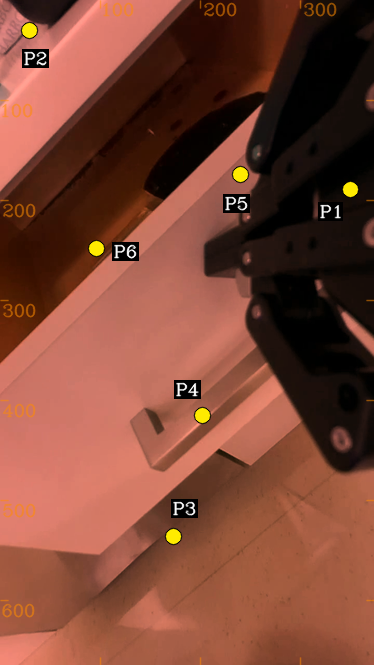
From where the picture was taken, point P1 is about 8.5 cm away.
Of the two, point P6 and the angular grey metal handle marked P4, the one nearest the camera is the angular grey metal handle marked P4.
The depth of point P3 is 95.3 cm.
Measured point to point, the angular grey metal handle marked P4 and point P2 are 48.4 cm apart.
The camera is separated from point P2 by 42.7 cm.
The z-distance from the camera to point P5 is 15.5 cm.
